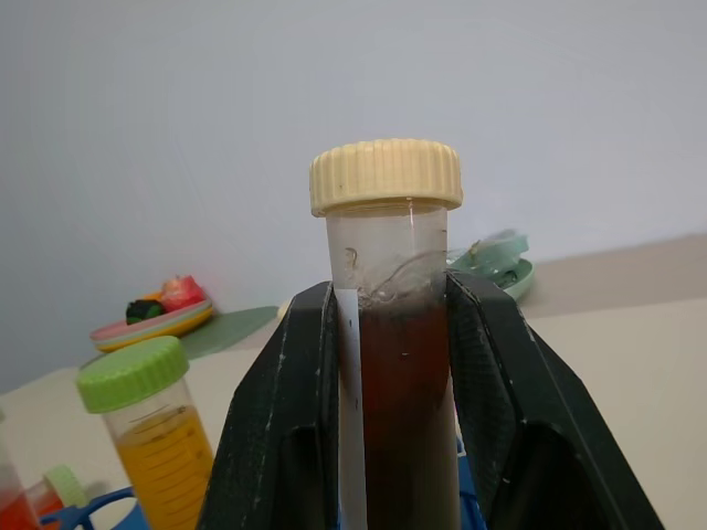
Between point (143, 377) and the pale cap at (386, 177), the one that lies farther from the camera is point (143, 377).
In this image, the depth of point (294, 353) is roughly 0.068 metres.
Of point (359, 273) and point (168, 390), the one farther from the camera is point (168, 390).
Of point (150, 213) and point (277, 331), the more remote from the camera is point (150, 213).
Going straight from the pale cap at (386, 177) to point (359, 273) covers 0.019 metres.
The estimated distance from point (168, 390) to point (143, 377) is 0.010 metres.
From the viewpoint of this photo, point (320, 199) is 0.085 metres away.
